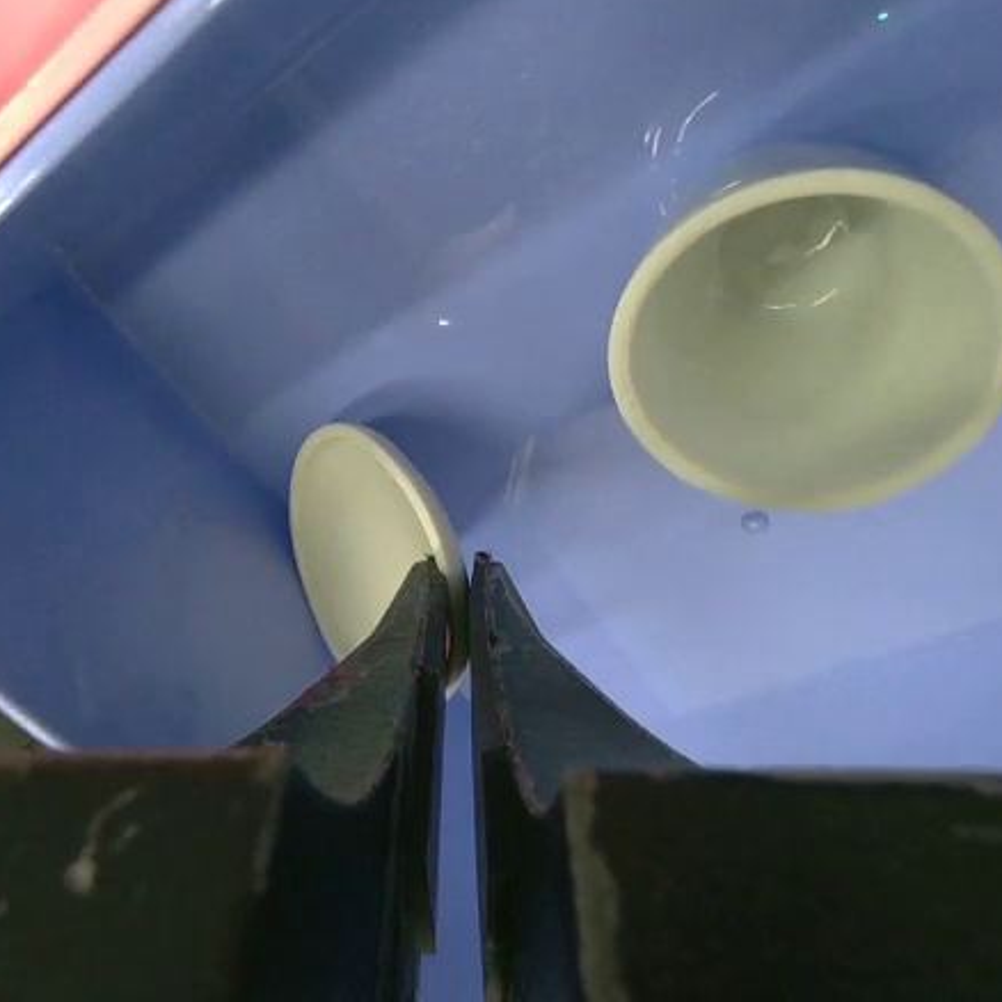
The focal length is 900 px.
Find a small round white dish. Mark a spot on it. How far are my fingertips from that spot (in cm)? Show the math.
Where the fingertips would meet: pixel (462, 582), depth ≈ 14.9 cm
Small round white dish: pixel (817, 344), depth ≈ 12.5 cm
Forward = object depth - fingertip depth = 12.5 - 14.9 = -2.4 cm
Right of the fingertips ≈ 5.0 cm
Down from the fingertips ≈ -3.6 cm
Distance = √(forward² + right² + down²) = √((-2.4)² + 5.0² + (-3.6)²) = 6.6 cm
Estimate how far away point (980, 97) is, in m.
0.118
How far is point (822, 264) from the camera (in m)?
0.128
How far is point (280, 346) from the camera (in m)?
0.163
